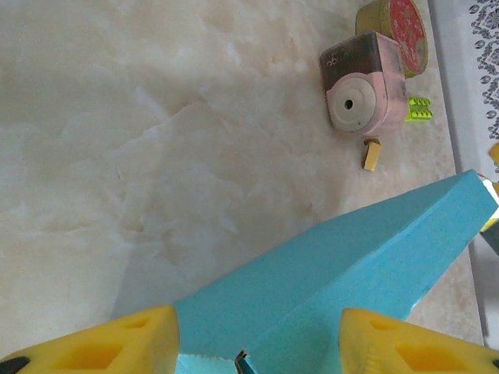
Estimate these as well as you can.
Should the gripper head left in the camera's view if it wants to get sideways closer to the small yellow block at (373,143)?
No

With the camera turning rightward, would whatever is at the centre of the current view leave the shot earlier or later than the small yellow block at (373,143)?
Earlier

